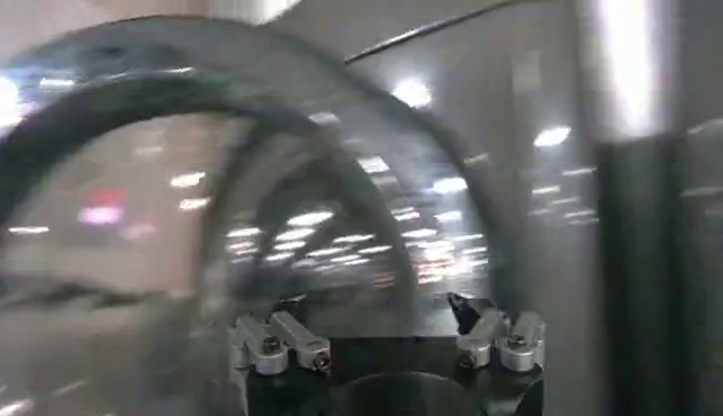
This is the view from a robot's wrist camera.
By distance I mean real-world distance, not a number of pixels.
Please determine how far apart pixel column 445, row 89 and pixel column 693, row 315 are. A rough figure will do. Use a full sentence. The distance separating pixel column 445, row 89 and pixel column 693, row 315 is roughly 30 cm.
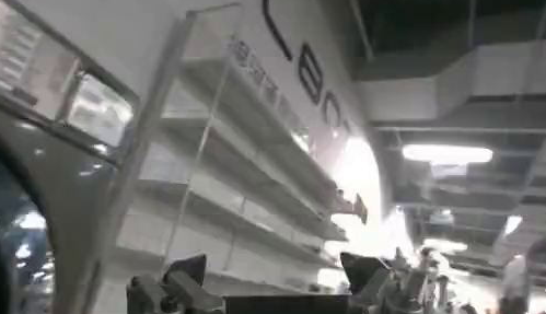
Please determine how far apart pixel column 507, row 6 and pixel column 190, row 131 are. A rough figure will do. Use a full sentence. The distance separating pixel column 507, row 6 and pixel column 190, row 131 is roughly 445 cm.
